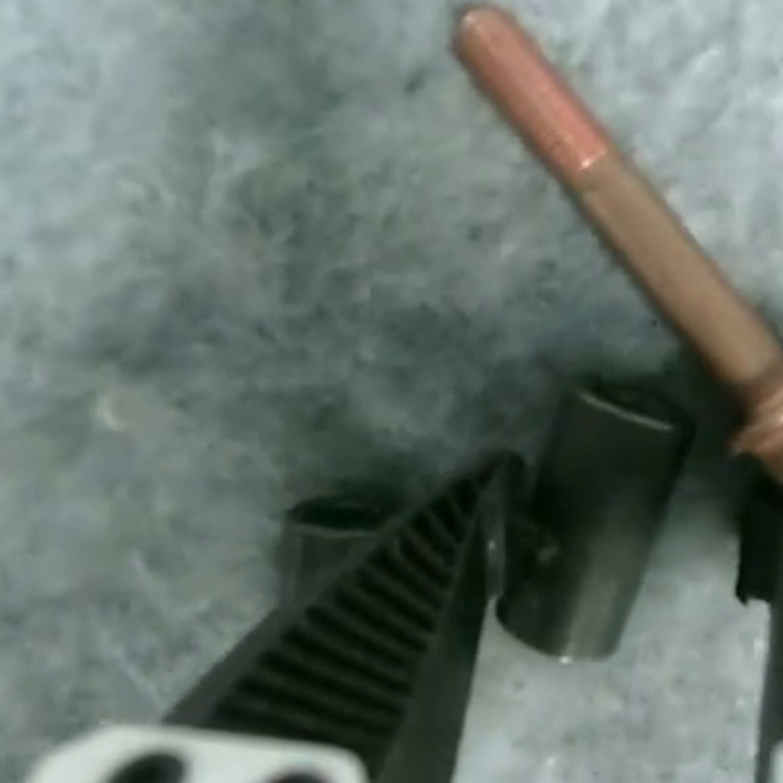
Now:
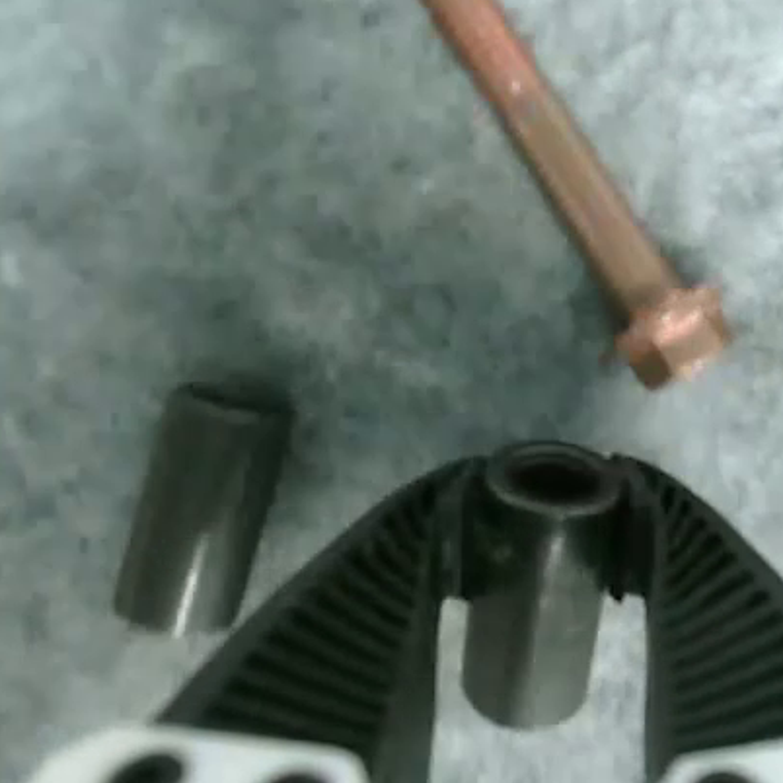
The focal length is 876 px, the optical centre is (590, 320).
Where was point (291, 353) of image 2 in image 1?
[396, 452]
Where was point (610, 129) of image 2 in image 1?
[690, 150]
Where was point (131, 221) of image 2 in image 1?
[216, 342]
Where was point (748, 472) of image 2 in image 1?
out of view
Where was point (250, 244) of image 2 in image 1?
[335, 345]
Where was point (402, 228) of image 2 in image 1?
[485, 302]
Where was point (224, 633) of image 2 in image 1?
hidden
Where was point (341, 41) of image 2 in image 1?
[388, 116]
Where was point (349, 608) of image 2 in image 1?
on the gripper
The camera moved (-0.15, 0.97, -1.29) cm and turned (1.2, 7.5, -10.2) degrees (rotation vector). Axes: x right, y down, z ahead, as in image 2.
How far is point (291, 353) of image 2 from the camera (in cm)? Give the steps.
Same point in image 1: (396, 452)
Lens distortion: small
Corrected for the turn = (396, 452) rotated by (-1.2, -7.5, 10.2) degrees = (248, 428)
Shift in y = 428 - 353 = 75 px
Pixels from centre = 428 - 320 = 108 px
Depth = (focal length * move down - pixels from centre * move ahead) / shift = (876 * 0.97 - 108 * (-1.29)) / 75 = (849.72 - (-139.32)) / 75 = 989.04 / 75 = 13.2 cm
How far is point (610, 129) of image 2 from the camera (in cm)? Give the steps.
Same point in image 1: (690, 150)
Lens distortion: small
Corrected for the turn = (690, 150) rotated by (-1.2, -7.5, 10.2) degrees = (602, 180)
Shift in y = 180 - 129 = 51 px
Pixels from centre = 180 - 320 = -140 px
Depth = (focal length * move down - pixels from centre * move ahead) / shift = (876 * 0.97 - (-140) * (-1.29)) / 51 = (849.72 - 180.6) / 51 = 669.12 / 51 = 13.1 cm
